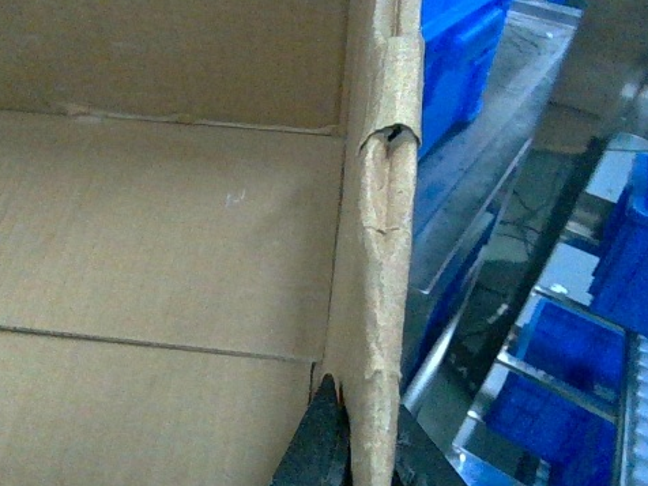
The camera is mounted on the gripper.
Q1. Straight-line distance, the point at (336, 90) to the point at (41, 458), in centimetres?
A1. 22.8 centimetres.

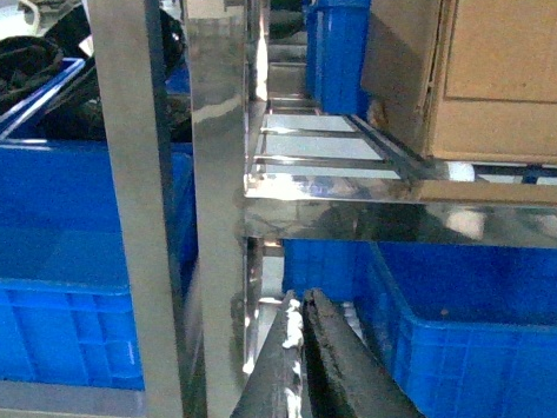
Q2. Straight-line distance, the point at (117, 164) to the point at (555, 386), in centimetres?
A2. 61.6 centimetres.

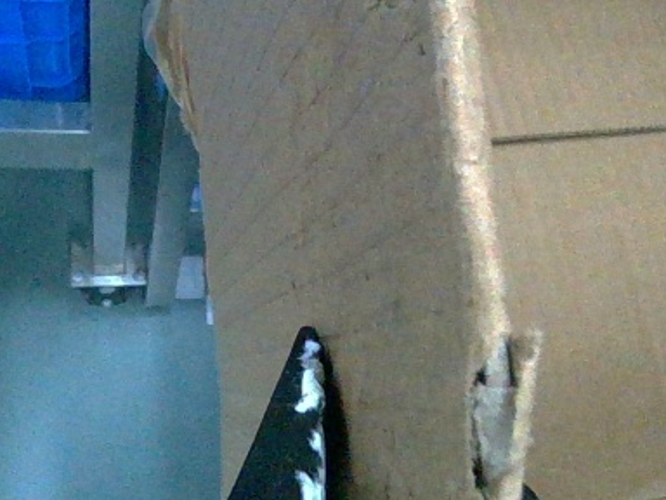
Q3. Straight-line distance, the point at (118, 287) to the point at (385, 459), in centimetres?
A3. 76.5 centimetres.

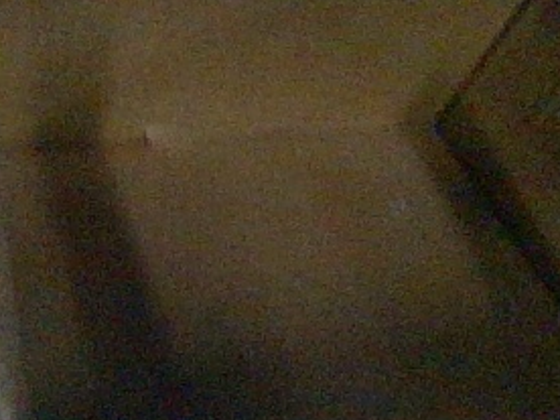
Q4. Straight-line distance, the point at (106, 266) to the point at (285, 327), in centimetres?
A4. 8.3 centimetres.

